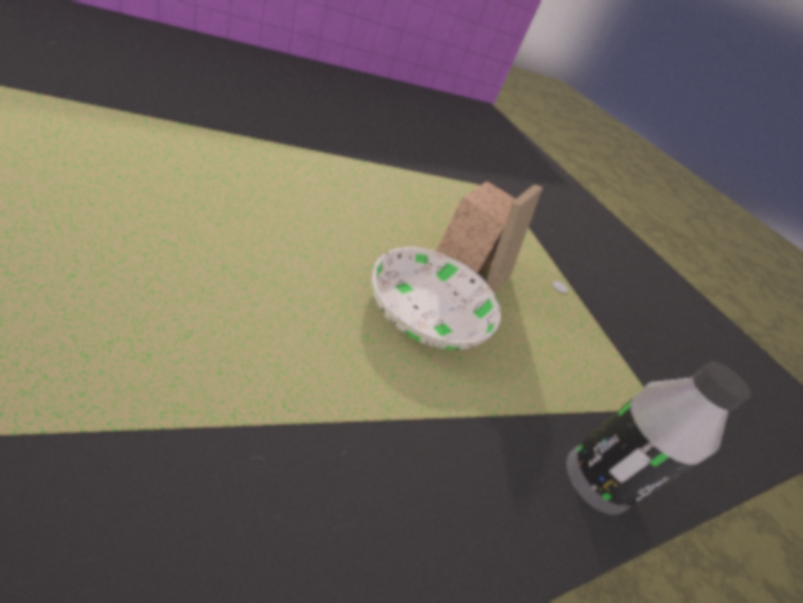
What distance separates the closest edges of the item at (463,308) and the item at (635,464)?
4.7 inches.

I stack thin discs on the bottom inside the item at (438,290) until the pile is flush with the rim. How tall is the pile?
0.9 inches.

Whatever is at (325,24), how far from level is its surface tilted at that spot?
90 deg.

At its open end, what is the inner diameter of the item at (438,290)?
5.3 inches.

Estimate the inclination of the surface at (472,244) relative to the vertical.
0 deg.

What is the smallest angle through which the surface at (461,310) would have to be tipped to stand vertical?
90 deg.

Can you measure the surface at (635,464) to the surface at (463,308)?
8.6 inches.

